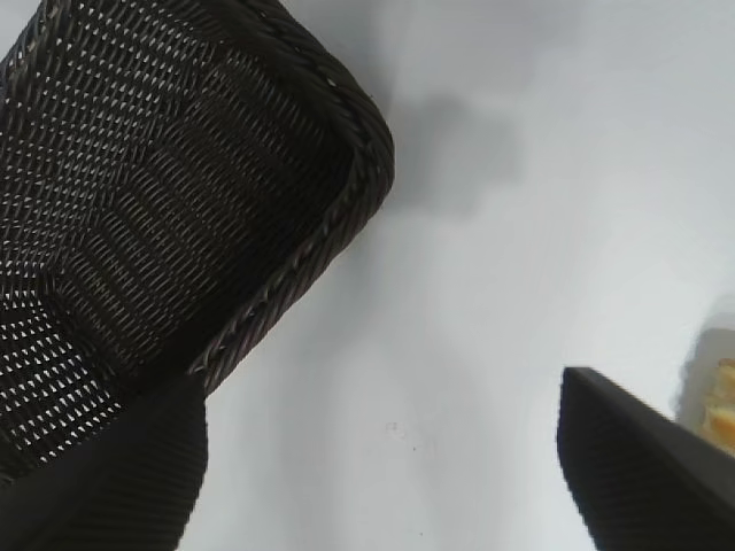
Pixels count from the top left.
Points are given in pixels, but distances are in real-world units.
Between the spot at column 416, row 341 and the spot at column 66, row 260, how far is it? Roughly is fine. 23 centimeters
The spot at column 62, row 280 is how far from the camera? Roughly is fine. 38 centimeters
distance from camera to the spot at column 14, row 269? Roughly is fine. 35 centimeters
How far into the scene is the spot at column 586, row 280, counting from the camera? Roughly is fine. 29 centimeters
Depth estimate for the spot at column 416, row 341, please. Roughly is fine. 32 centimeters
The spot at column 465, row 70 is how far from the camera? Roughly is fine. 31 centimeters
How much distance separates the camera from the spot at column 565, row 359? Roughly is fine. 29 centimeters
Find the distance between the spot at column 66, row 260 and the camera. Roughly is fine. 37 centimeters
